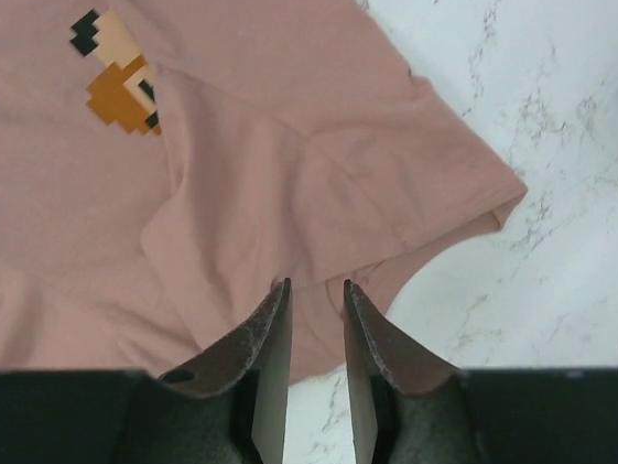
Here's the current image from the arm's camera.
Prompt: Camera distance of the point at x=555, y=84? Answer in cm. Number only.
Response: 33.3

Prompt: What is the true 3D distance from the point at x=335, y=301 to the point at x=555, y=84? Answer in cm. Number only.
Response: 24.4

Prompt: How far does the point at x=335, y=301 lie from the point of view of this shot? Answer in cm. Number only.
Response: 32.3

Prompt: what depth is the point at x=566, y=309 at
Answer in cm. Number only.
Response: 34.2

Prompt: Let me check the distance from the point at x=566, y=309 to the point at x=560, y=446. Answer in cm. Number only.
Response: 37.0

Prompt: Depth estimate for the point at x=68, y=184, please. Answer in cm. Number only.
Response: 30.2

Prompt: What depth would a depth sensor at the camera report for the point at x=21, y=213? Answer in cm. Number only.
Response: 30.0

